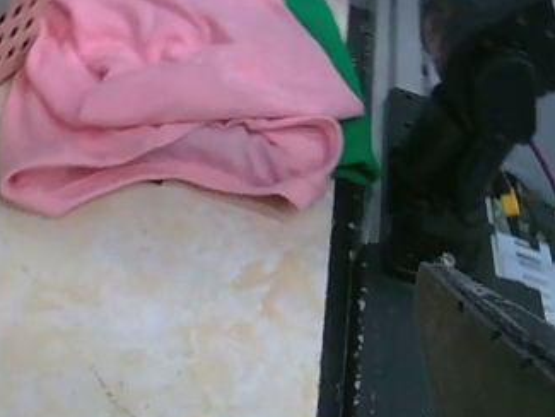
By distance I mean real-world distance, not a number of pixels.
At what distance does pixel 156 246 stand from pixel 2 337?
100mm

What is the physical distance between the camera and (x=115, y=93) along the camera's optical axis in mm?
410

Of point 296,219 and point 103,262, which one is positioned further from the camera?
point 296,219

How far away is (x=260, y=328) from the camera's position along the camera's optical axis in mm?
382

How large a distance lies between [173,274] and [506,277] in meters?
0.208

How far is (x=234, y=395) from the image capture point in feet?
1.145

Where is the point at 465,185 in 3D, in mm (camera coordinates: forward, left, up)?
(473, -115, 15)

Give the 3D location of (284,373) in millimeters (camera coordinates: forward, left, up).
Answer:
(367, -2, -81)

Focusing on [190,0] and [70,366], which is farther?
[190,0]

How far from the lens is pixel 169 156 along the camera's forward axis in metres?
0.436

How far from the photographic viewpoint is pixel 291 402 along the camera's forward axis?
357 millimetres

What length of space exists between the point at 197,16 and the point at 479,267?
241 mm

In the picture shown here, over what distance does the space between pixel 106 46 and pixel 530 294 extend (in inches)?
11.92

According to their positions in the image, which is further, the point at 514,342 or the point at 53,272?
the point at 53,272

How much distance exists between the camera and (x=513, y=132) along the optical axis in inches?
17.11

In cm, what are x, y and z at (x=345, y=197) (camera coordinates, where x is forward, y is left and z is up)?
(48.4, -4.3, 0.7)

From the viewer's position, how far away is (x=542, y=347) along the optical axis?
0.104 m

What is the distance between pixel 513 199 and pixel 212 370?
28.3 cm

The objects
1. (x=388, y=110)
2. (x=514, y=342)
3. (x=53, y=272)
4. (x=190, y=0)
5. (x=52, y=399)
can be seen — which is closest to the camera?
(x=514, y=342)

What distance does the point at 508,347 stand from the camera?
0.108 meters

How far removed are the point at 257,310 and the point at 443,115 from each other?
0.170 metres

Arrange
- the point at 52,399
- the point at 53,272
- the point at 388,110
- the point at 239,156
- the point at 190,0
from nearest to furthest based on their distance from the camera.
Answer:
the point at 52,399
the point at 53,272
the point at 239,156
the point at 190,0
the point at 388,110

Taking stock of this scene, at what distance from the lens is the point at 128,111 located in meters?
0.409
